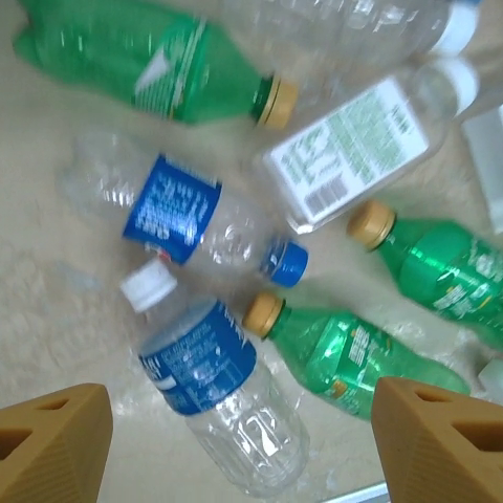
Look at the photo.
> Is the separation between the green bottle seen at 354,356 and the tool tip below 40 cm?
yes
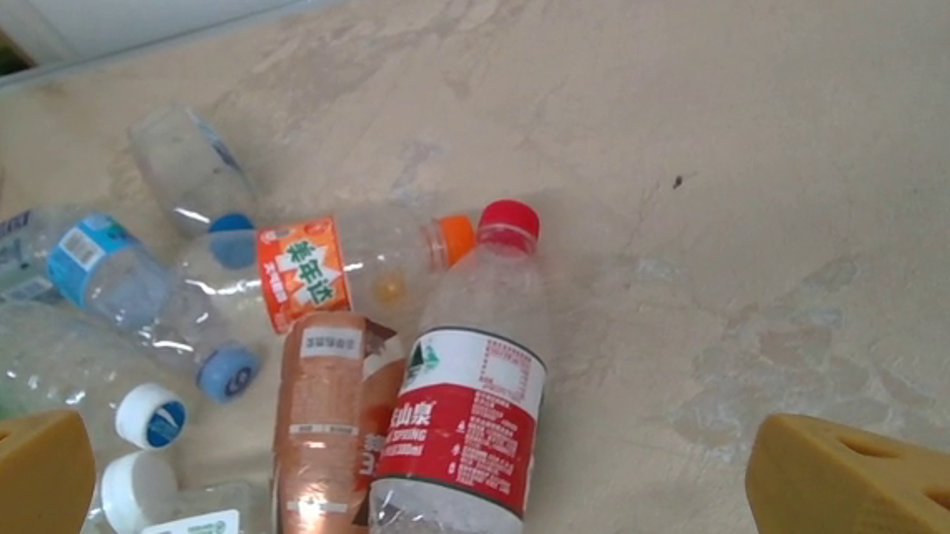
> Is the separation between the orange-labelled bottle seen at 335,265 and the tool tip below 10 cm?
no
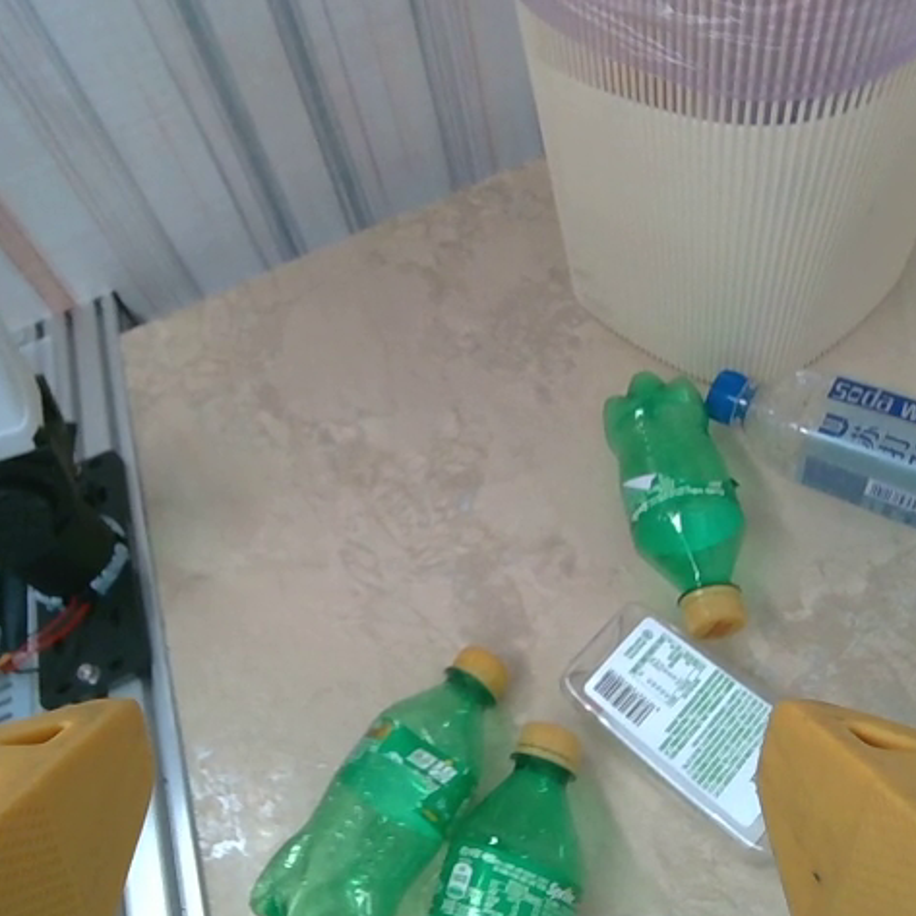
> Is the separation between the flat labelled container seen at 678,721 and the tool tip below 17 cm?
no
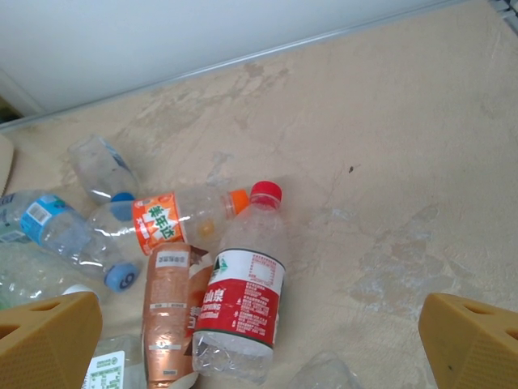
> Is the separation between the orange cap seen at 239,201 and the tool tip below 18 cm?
no
